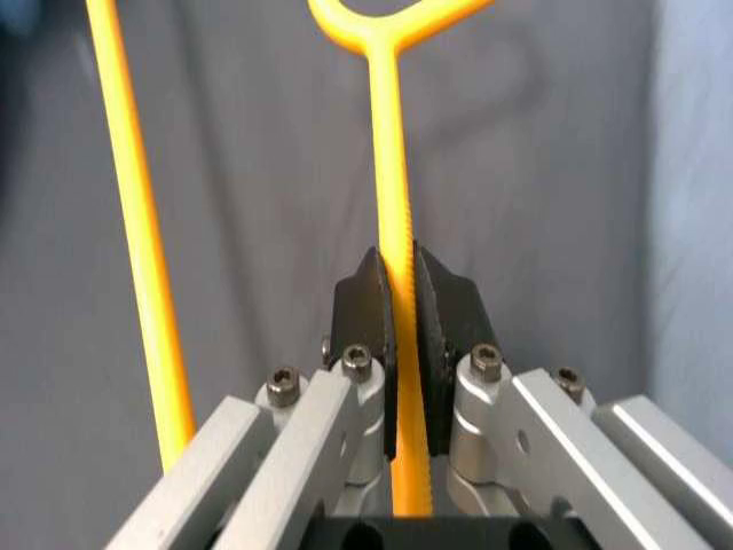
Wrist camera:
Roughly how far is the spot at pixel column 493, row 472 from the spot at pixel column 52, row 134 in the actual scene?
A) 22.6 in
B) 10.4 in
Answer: B)
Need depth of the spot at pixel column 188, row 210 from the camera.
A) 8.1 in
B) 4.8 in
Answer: A)
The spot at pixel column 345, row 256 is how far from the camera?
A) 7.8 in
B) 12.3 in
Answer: A)
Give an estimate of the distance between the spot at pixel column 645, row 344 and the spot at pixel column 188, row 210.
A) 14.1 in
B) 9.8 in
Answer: B)
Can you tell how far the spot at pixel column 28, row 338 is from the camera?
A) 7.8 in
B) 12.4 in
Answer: A)
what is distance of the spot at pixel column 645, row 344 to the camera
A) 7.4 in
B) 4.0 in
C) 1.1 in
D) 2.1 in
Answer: A)
